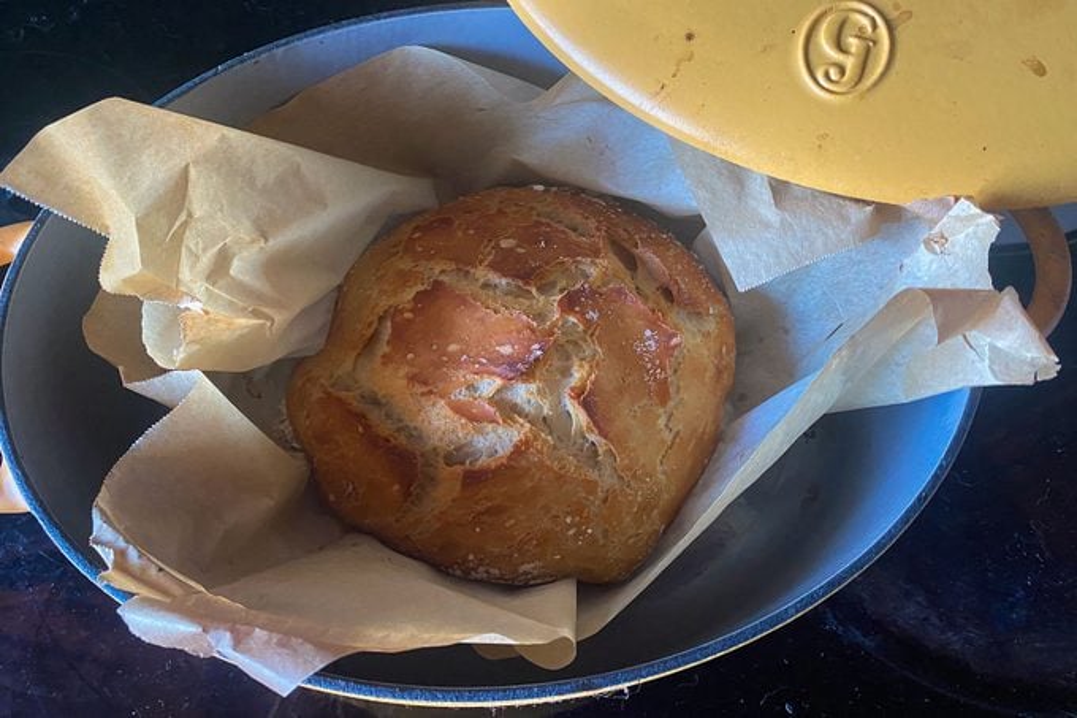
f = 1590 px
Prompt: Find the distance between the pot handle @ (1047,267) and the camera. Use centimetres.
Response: 62.1 centimeters.

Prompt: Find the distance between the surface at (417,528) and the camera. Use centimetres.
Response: 65.2 centimeters.

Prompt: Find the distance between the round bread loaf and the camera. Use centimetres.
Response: 64.9 centimeters.

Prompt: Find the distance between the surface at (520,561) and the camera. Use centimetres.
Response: 65.0 centimeters.

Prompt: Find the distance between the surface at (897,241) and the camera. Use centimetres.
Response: 66.4 centimeters.

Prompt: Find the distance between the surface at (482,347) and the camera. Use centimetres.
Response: 65.3 centimeters.

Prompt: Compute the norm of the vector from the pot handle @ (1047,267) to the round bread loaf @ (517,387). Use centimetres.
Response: 21.5 centimeters.

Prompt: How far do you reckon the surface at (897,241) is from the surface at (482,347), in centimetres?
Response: 17.9 centimeters.

